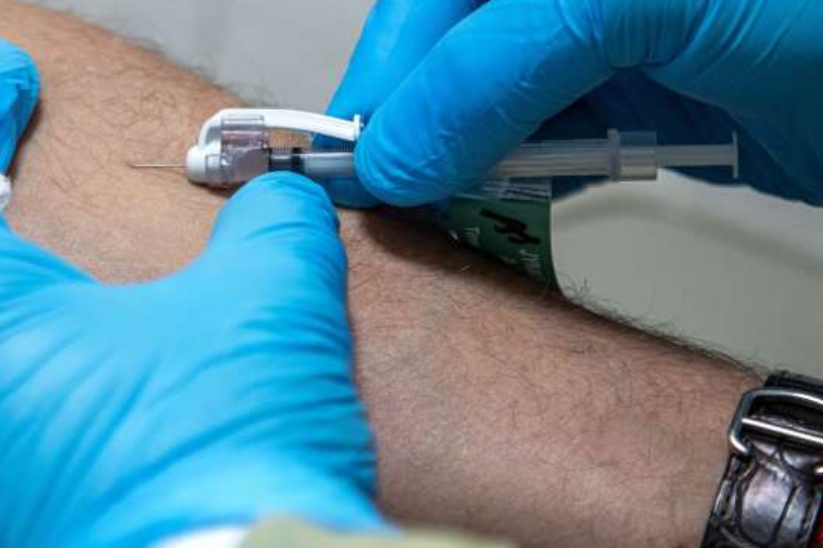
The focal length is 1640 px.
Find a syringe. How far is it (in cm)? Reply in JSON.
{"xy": [264, 150], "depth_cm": 35.1}
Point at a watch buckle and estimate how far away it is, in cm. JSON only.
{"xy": [792, 431], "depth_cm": 32.0}
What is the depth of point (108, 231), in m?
0.351
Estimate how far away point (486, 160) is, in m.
0.343
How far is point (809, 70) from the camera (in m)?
0.330
